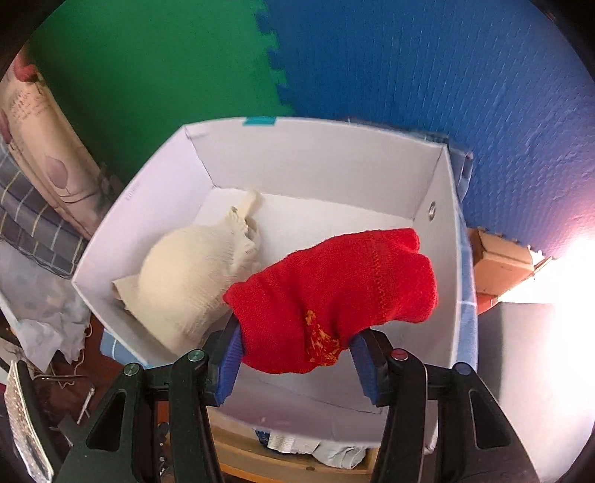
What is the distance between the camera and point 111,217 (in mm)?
164

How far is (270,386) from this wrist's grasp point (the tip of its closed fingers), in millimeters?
110

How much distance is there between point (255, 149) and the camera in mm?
237

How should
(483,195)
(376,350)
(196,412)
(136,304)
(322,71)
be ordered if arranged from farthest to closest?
(483,195)
(322,71)
(136,304)
(376,350)
(196,412)

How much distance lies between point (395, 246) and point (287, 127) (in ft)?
0.55

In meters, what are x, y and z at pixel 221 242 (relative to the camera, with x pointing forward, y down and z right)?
(0.208, -0.008, -0.071)

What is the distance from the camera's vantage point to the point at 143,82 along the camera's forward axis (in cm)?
28.5

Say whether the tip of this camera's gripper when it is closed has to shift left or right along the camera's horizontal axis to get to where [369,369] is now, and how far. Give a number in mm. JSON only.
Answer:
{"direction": "right", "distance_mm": 25}

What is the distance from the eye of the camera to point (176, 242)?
0.605 ft

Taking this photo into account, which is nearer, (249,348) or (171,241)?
(249,348)

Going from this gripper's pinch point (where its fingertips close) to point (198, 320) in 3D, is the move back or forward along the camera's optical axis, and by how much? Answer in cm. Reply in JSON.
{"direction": "forward", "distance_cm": 4.0}

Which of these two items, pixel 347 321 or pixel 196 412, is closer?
pixel 196 412

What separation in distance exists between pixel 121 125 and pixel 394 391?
0.72 metres

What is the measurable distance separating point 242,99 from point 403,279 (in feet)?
1.23

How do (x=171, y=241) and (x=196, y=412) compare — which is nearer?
(x=196, y=412)

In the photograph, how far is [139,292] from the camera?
0.17 metres

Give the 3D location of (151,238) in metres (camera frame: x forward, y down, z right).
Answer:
(0.223, -0.014, -0.166)

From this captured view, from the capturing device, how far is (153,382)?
61 millimetres

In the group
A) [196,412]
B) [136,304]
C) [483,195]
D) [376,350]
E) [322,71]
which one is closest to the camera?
[196,412]

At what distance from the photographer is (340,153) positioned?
0.21 m

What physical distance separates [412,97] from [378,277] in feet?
0.94

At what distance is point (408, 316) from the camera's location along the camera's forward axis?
9.4cm

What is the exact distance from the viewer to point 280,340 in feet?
0.32

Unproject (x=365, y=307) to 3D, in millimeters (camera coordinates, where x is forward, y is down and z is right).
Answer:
(93, 24, 29)

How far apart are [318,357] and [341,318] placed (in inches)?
0.87

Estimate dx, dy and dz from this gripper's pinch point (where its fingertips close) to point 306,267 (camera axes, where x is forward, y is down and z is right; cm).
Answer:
(-2.1, -2.9, 0.3)

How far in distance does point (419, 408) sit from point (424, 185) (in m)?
0.21
